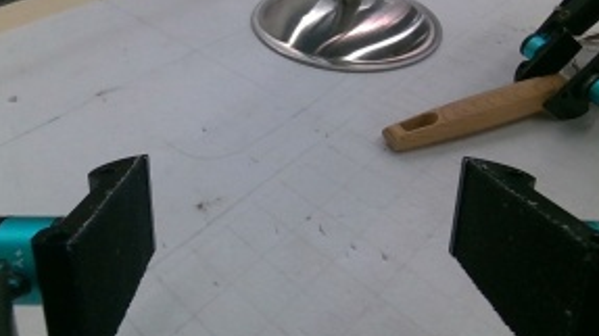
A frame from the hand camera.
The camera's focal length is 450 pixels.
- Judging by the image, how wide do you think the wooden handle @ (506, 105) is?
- approx. 2.0 cm
